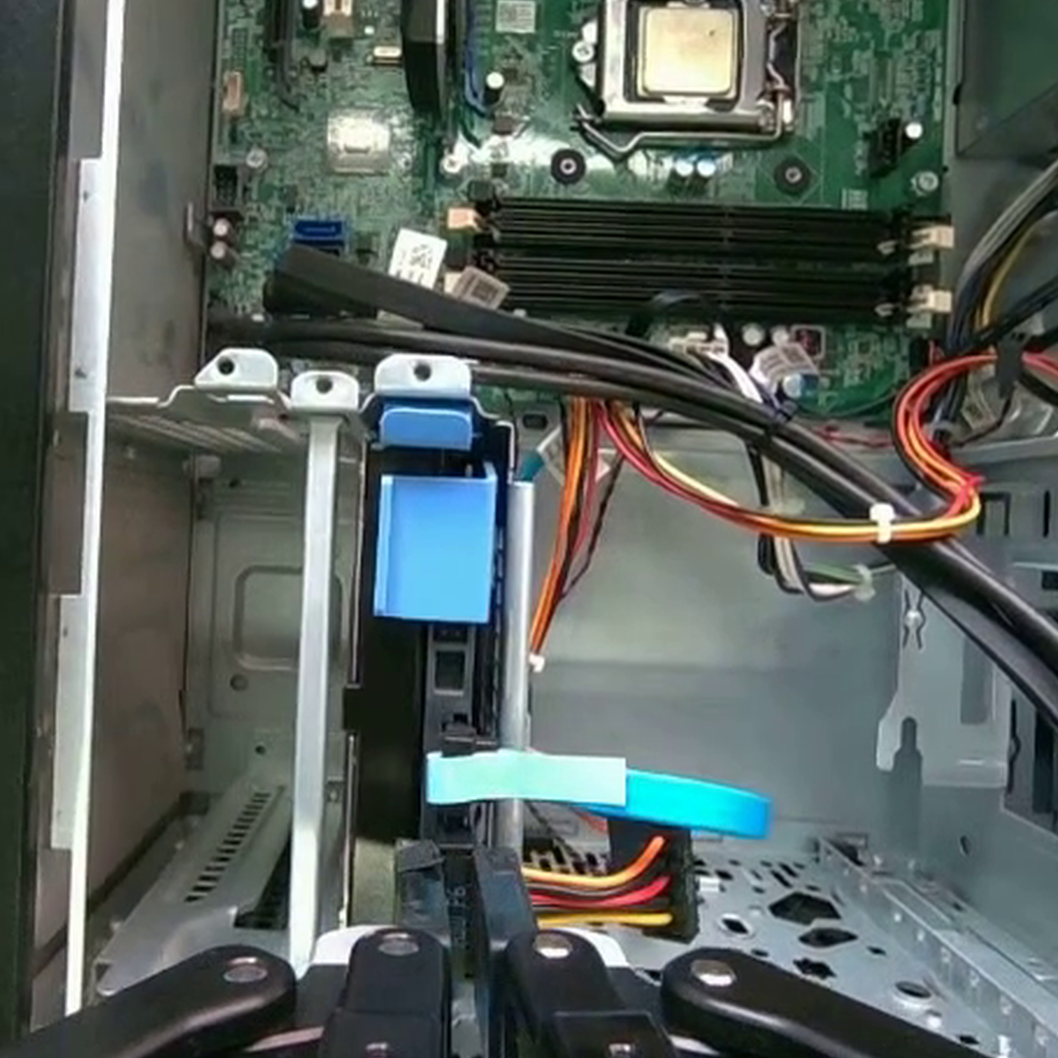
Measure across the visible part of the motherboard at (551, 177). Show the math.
True size ≈ 24.2 cm
Edge pixels: (213, 173), (945, 182)
Size in the image = √((945 − 213)² + (182 − 173)²) = 732 px
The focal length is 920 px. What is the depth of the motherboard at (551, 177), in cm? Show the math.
Depth = focal length × true size / size in the image = 920 × 24.2 / 732 = 30.4 cm
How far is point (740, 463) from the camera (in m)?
0.32
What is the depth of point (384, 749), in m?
0.17
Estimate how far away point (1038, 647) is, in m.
0.21
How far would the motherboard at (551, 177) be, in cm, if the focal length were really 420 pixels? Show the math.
Depth = focal length × true size / size in the image = 420 × 24.2 / 732 = 13.9 cm
